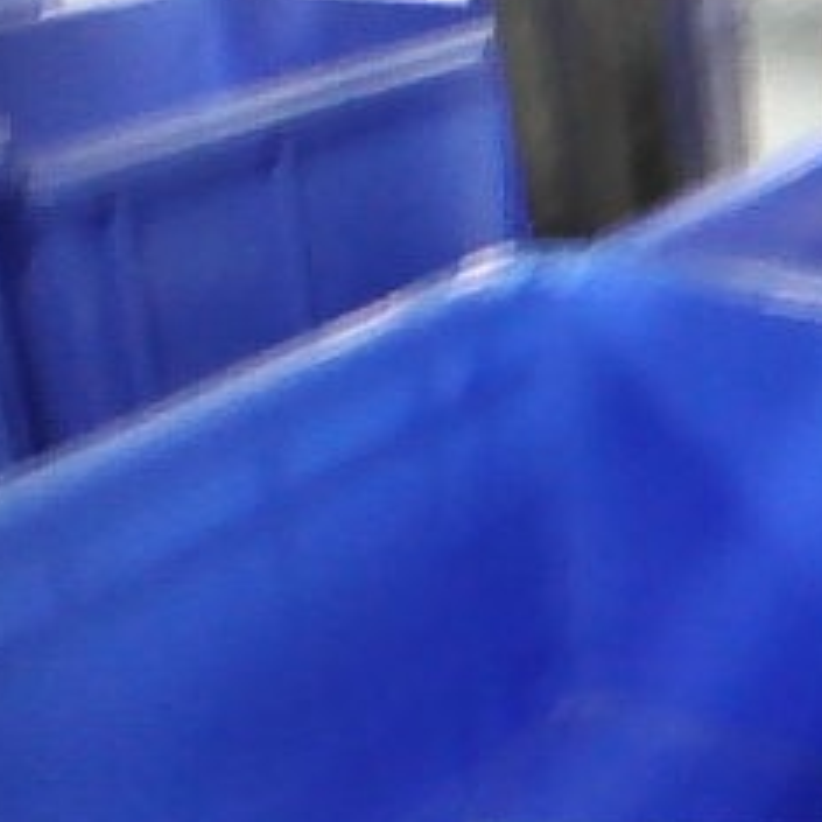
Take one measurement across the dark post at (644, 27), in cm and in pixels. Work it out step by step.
Physical size ~ 11.0 cm
Endpoints: (499, 37), (733, 21)
Apparent size = sqrt((733 - 499)**2 + (37 - 21)**2) = 235 px
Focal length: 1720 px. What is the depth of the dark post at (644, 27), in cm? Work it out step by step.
Depth = focal length * physical size / apparent size = 1720 * 11.0 / 235 = 80.5 cm
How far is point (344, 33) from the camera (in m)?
1.059
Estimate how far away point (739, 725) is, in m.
0.589
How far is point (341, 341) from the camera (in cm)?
47.6
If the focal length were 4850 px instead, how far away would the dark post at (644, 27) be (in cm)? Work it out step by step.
Depth = focal length * physical size / apparent size = 4850 * 11.0 / 235 = 227.0 cm
